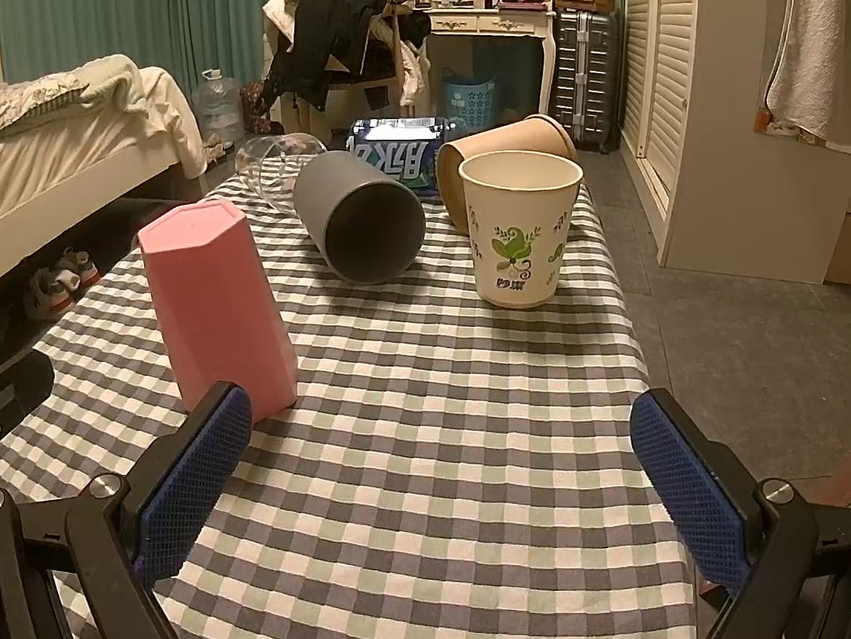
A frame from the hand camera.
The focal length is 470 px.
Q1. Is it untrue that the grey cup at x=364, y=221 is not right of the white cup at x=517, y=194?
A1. no

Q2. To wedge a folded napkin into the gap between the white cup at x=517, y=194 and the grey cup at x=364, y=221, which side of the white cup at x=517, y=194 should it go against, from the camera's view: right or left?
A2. left

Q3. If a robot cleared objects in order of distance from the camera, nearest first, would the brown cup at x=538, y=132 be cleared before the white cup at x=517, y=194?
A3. no

